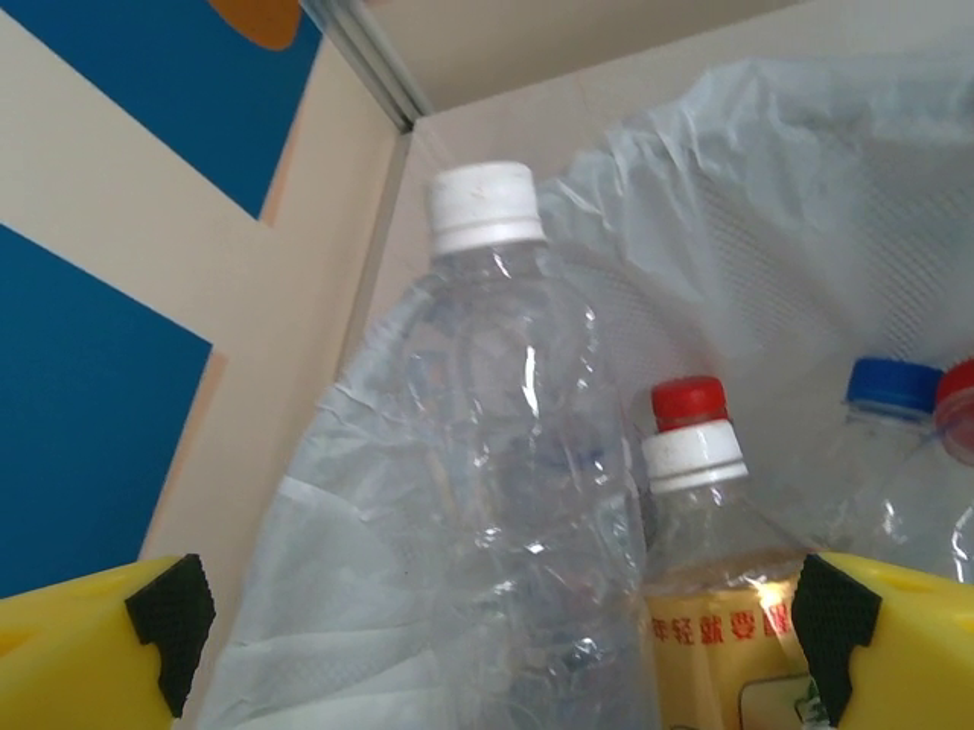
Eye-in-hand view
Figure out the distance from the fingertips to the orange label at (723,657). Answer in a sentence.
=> The separation between the fingertips and the orange label at (723,657) measures 97 millimetres.
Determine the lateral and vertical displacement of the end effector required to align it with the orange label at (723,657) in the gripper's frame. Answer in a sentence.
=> The gripper should go 60 millimetres to the right and 65 millimetres down.
